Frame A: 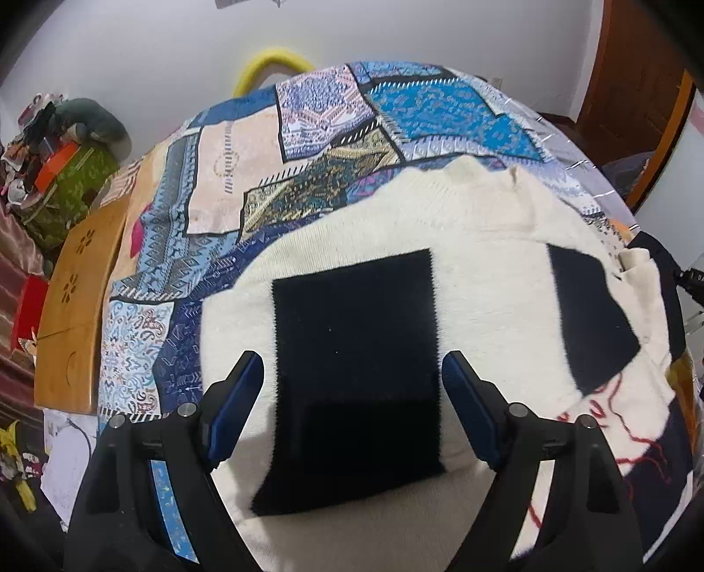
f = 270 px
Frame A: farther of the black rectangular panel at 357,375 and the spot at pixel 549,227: the spot at pixel 549,227
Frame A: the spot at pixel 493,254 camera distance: 16.4 cm
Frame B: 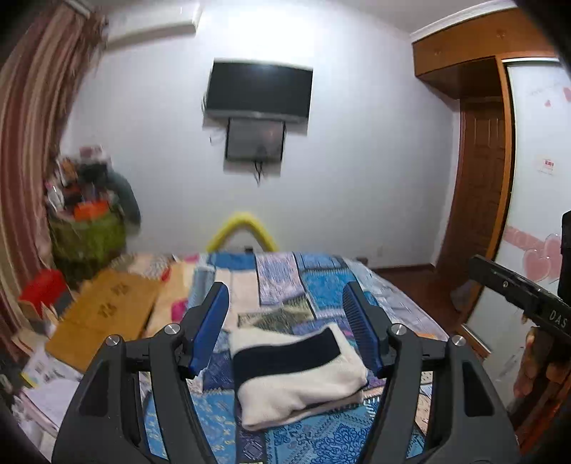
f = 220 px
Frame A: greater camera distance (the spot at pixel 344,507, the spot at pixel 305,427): the spot at pixel 305,427
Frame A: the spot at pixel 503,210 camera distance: 18.4 cm
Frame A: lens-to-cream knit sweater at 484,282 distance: 15.3 cm
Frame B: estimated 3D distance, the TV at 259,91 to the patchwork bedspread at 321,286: 131.5 cm
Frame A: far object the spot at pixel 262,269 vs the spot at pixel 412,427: the spot at pixel 262,269
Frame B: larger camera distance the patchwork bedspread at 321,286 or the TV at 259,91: the TV
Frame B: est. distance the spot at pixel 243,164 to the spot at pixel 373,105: 119.1 cm
